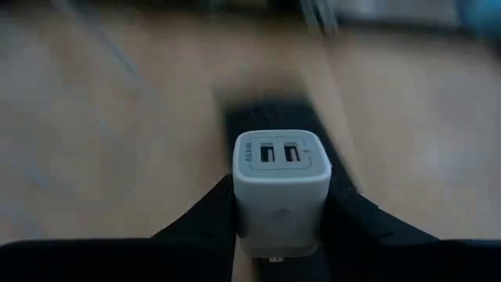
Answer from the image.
Please tell me how long the small white cube adapter is.
Options: 48 millimetres | 95 millimetres
-> 48 millimetres
Edge to edge, how wide is the small white cube adapter?
Options: 29 millimetres | 16 millimetres
-> 29 millimetres
please estimate depth for the small white cube adapter
Options: 157 millimetres | 79 millimetres
-> 79 millimetres
